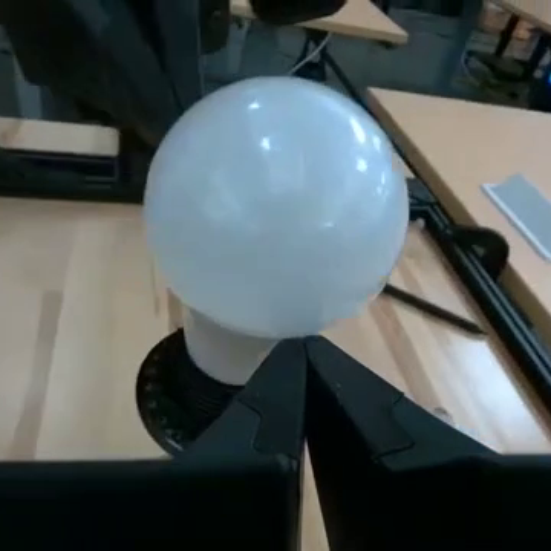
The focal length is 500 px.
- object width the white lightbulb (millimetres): 59
